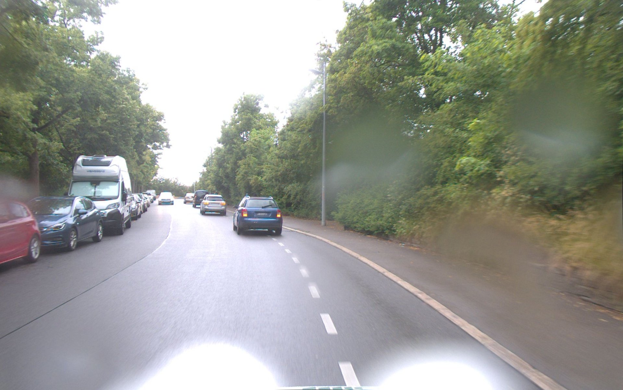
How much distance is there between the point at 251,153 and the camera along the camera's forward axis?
45108mm

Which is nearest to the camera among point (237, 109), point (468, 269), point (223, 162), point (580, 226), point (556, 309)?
point (556, 309)

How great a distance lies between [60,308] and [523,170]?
26.3 feet

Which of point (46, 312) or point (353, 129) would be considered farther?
point (353, 129)

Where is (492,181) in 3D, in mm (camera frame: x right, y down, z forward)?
(4095, -233, 12199)

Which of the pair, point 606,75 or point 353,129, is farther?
point 353,129

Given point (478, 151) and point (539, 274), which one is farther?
point (478, 151)

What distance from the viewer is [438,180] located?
13.9 metres

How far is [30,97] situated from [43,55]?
10.1ft

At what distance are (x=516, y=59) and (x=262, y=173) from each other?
106 feet

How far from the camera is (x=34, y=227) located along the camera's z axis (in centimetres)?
1206

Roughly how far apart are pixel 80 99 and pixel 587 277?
56.4ft

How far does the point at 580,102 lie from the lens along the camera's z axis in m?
9.78

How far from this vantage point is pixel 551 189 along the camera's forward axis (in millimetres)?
9807

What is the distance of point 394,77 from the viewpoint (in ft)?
73.2

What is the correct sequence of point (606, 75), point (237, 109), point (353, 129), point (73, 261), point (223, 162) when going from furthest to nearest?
point (223, 162) > point (237, 109) > point (353, 129) > point (73, 261) > point (606, 75)

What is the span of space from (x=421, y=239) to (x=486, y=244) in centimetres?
396

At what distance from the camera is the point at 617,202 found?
10033 millimetres

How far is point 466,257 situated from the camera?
11839 millimetres

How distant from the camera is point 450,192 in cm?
1239

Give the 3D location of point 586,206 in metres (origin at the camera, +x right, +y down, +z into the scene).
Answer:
(5.23, 0.27, 10.14)

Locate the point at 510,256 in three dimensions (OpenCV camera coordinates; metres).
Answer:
(3.64, 1.16, 9.83)

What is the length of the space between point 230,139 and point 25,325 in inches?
1838
